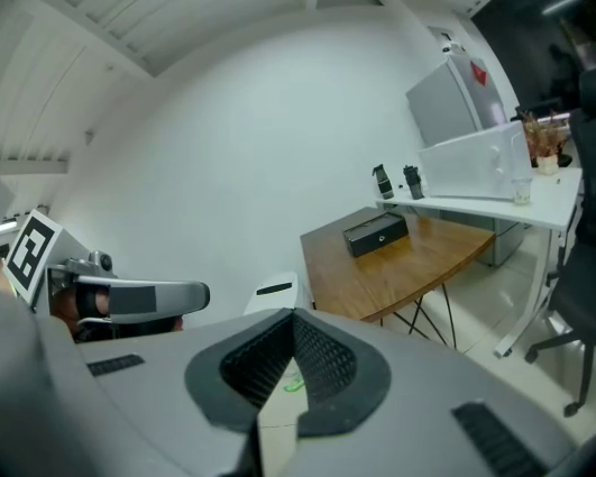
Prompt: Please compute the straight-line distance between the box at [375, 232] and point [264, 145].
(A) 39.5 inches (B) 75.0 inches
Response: (A) 39.5 inches

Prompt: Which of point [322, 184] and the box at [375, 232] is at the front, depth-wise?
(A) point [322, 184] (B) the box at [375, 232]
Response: (B) the box at [375, 232]

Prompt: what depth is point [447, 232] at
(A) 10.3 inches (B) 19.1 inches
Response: (B) 19.1 inches

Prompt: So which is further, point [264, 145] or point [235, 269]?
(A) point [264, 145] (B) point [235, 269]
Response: (B) point [235, 269]

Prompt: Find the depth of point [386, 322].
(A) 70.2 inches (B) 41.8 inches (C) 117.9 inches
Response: (B) 41.8 inches

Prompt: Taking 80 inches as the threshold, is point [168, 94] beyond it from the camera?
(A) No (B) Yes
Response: (A) No

